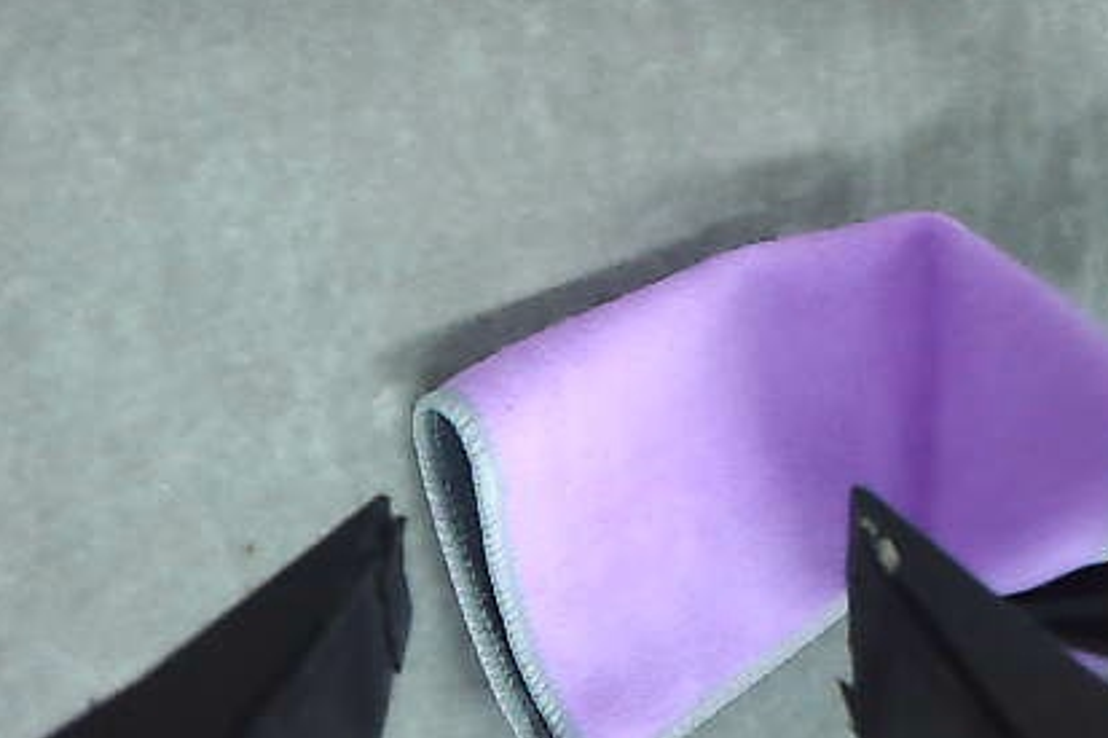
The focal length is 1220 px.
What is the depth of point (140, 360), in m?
0.26
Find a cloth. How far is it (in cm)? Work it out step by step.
Position in the image: (637, 473)
Edges: (468, 619), (1088, 317)
Size in pixels = sqrt((1088 - 468)^2 + (619 - 317)^2) = 690 px
True size ≈ 16.7 cm
Depth = focal length * true size / size in pixels = 1220 * 16.7 / 690 = 29.5 cm
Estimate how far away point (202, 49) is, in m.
0.26
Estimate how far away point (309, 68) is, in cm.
27.6
